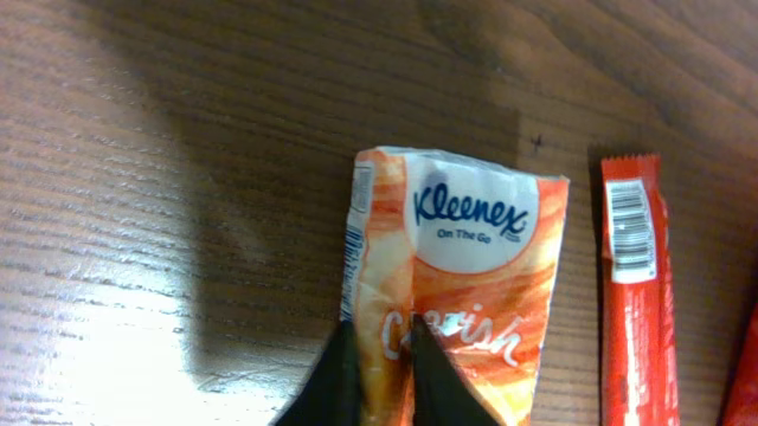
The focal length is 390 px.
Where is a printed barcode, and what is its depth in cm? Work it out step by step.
Position in the image: (630, 220)
Endpoints: (628, 180), (635, 281)
Apparent span = sqrt((635 - 628)^2 + (281 - 180)^2) = 101 px
Actual span: about 3.3 cm
Distance = focal length * actual span / apparent span = 390 * 3.3 / 101 = 12.7 cm
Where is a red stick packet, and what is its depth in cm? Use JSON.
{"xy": [641, 398], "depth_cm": 12.7}
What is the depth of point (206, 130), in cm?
9.6
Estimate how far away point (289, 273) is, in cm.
10.5
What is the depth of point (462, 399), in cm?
5.9
